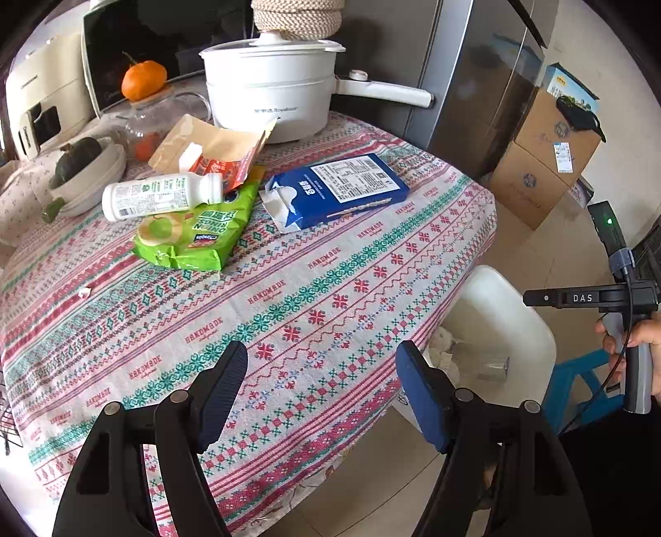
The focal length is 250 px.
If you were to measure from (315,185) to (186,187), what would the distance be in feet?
0.50

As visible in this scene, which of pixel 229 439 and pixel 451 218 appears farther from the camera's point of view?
pixel 451 218

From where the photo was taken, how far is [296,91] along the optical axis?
294 millimetres

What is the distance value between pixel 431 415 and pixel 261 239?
0.24 metres

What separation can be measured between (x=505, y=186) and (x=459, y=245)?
0.95 m

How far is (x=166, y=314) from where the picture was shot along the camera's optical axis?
21.2cm

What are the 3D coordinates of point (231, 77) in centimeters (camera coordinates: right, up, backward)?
(-13.0, 28.4, -25.7)

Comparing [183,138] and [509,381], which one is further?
[509,381]

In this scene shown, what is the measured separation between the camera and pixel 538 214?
2.655 ft

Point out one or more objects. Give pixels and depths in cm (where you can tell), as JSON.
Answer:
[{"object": "microwave", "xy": [136, 41]}, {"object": "small white scrap", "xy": [84, 292]}, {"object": "white bottle", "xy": [161, 196], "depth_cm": 24.1}, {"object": "torn brown-and-orange wrapper", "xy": [215, 148], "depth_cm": 32.0}, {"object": "patterned tablecloth", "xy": [288, 297], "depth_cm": 23.8}, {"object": "fridge", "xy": [475, 83]}]

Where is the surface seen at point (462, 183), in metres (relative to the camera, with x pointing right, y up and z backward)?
(0.234, 0.160, -0.359)

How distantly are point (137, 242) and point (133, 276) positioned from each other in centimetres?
3.9

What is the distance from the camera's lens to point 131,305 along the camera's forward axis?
0.21 meters

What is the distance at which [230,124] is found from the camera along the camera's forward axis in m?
0.33

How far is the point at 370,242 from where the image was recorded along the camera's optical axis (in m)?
0.28

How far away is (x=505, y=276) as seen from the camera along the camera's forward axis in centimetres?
70.6

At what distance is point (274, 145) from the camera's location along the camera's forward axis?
381mm

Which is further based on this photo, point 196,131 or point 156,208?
point 196,131
